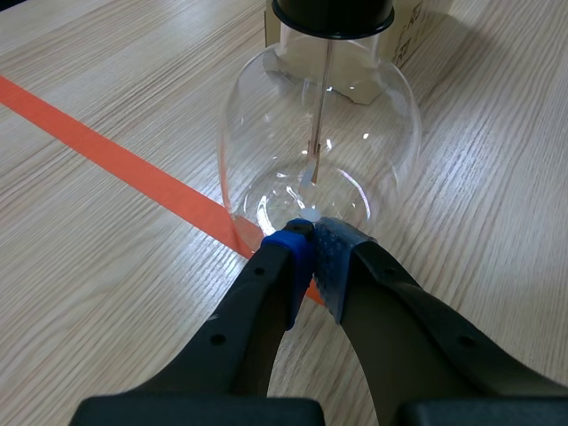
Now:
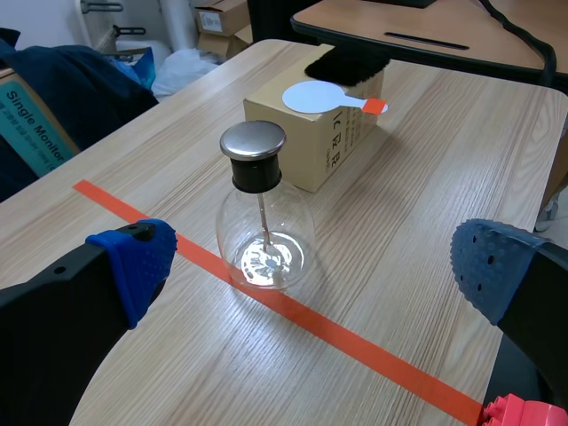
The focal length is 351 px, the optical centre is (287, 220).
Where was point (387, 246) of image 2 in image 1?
[503, 193]
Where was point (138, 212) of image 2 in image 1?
[69, 119]
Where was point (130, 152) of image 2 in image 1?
[61, 27]
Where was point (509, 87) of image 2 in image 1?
out of view
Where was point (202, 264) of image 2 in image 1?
[184, 211]
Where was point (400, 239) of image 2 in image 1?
[522, 183]
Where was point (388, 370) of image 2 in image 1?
out of view
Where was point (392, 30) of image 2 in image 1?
out of view
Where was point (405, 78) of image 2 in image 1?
out of view
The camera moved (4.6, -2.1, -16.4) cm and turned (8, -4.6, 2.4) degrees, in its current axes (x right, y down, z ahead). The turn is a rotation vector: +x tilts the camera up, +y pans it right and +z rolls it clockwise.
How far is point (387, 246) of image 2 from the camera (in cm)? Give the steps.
Same point in image 1: (503, 193)
Lens distortion: small
Corrected for the turn = (503, 193) rotated by (-8, 4.6, -2.4) degrees = (543, 232)
Shift in x = 543 − 387 = 156 px
Pixels from centre = 543 − 287 = 256 px
Depth = (focal length × move right − pixels from centre × move ahead) ÷ shift = (351 × 4.6 − 256 × (-16.4)) ÷ 156 = (1614.6 − (-4198.4)) ÷ 156 = 5813 ÷ 156 = 37.3 cm
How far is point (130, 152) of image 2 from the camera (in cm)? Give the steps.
Same point in image 1: (61, 27)
Lens distortion: small
Corrected for the turn = (61, 27) rotated by (-8, 4.6, -2.4) degrees = (105, 101)
Shift in y = 101 − 152 = -51 px
Pixels from centre = 101 − 220 = -119 px
Depth = (focal length × move down − pixels from centre × move ahead) ÷ shift = (351 × (-2.1) − (-119) × (-16.4)) ÷ (-51) = (-737.1 − 1951.6) ÷ (-51) = -2688.7 ÷ (-51) = 52.7 cm
